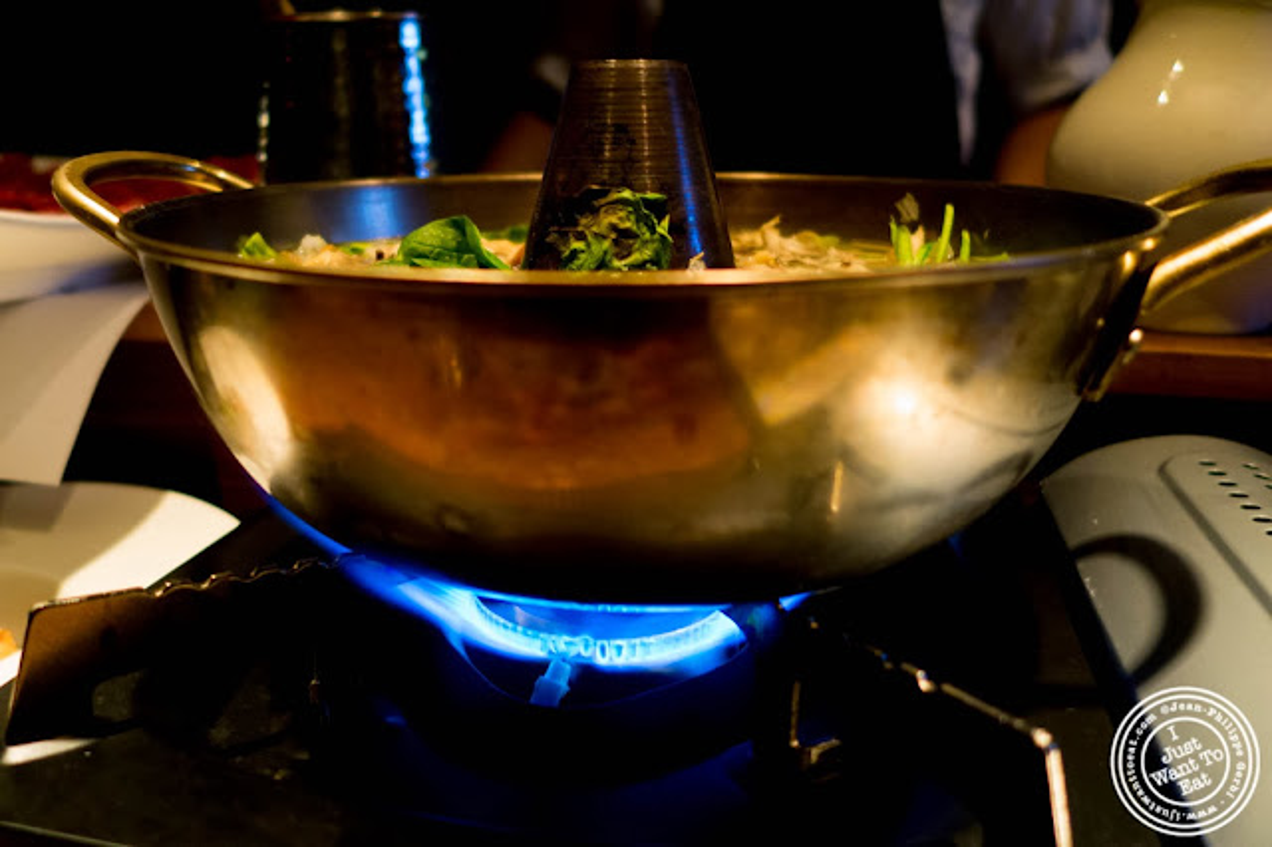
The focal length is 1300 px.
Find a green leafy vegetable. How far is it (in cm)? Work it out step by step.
Position in the image: (617, 233)
Edges: (553, 245), (666, 225)
Apparent size = √((666 − 553)² + (245 − 225)²) = 115 px
True size ≈ 3.0 cm
Distance = focal length × true size / apparent size = 1300 × 3.0 / 115 = 33.9 cm
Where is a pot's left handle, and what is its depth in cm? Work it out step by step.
Position in the image: (130, 168)
Edges: (54, 193), (253, 183)
Apparent size = √((253 − 54)² + (193 − 183)²) = 199 px
True size ≈ 5.6 cm
Distance = focal length × true size / apparent size = 1300 × 5.6 / 199 = 36.6 cm
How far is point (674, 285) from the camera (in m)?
0.25
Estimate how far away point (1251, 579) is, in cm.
35.4
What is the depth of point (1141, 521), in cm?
39.6
